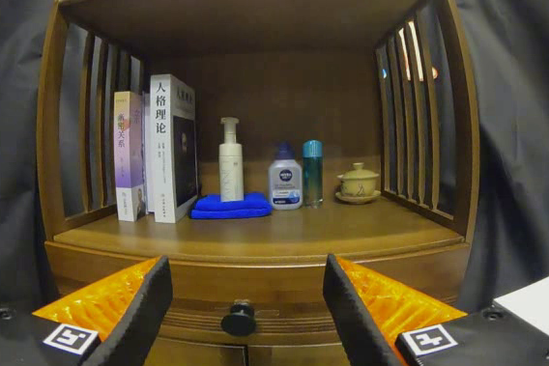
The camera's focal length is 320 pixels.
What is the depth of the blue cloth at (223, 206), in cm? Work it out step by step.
Real span: about 12.8 cm
Opposite edges: (193, 207), (269, 205)
Span in pixels = sqrt((269 - 193)^2 + (207 - 205)^2) = 76 px
Distance from the camera = focal length * real span / span in pixels = 320 * 12.8 / 76 = 53.9 cm
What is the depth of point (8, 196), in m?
0.709
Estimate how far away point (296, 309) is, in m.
0.302
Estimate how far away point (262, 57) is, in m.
0.685
